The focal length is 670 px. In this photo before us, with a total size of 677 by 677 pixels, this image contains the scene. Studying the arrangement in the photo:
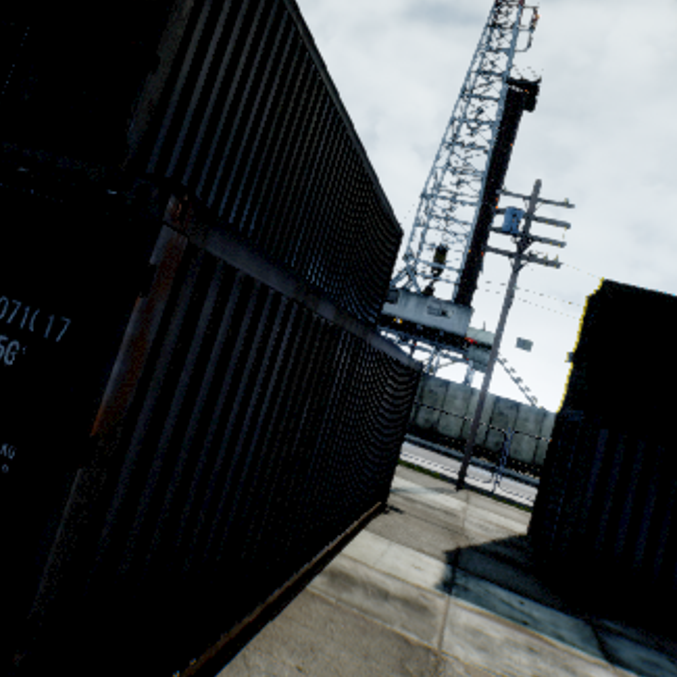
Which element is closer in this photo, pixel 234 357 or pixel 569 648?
pixel 234 357

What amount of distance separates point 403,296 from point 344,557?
3336 cm

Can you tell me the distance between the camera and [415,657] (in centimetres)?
727

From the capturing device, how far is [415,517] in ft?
48.0

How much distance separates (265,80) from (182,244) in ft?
14.3

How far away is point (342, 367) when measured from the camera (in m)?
7.11

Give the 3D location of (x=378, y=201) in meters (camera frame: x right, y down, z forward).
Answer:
(0.73, -2.81, 13.13)

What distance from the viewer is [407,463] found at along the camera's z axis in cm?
2323

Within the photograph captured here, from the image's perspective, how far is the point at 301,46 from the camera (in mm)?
7239

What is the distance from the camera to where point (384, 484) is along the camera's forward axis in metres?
13.7

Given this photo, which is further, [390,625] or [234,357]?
[390,625]

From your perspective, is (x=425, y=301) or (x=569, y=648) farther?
(x=425, y=301)

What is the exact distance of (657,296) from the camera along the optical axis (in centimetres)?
1519

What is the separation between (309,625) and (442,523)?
330 inches

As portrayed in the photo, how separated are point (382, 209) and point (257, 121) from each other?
23.6 ft

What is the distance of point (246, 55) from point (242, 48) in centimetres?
12

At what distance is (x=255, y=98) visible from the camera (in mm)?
6465

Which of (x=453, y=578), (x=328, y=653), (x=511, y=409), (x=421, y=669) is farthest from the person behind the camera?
(x=511, y=409)

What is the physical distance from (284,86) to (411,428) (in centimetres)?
3224

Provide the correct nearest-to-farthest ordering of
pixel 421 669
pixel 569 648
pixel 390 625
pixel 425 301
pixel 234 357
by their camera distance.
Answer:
pixel 234 357 → pixel 421 669 → pixel 390 625 → pixel 569 648 → pixel 425 301

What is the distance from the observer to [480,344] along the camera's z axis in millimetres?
42667

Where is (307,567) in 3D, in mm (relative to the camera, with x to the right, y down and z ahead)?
(-415, 2479, 7966)

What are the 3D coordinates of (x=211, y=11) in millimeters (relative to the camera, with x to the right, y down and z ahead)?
(-1077, -2782, 5204)
